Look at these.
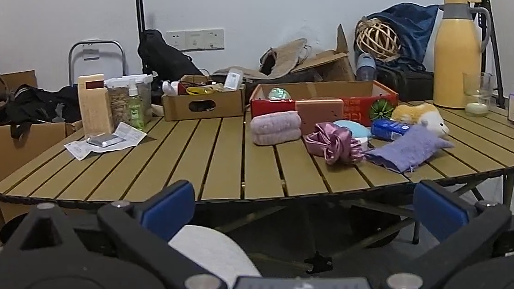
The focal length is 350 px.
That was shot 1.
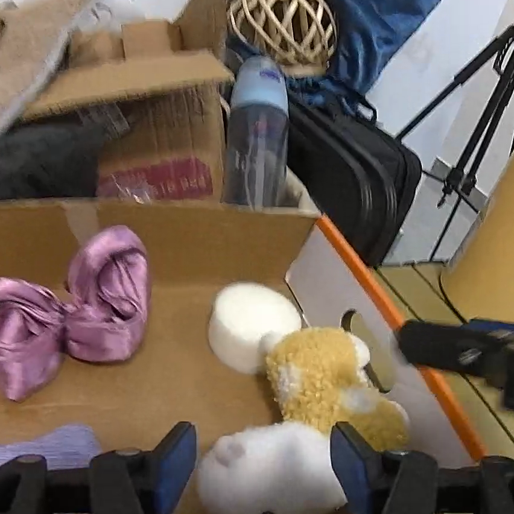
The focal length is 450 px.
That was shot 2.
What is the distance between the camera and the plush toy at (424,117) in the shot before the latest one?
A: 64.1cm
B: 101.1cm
A: 64.1cm
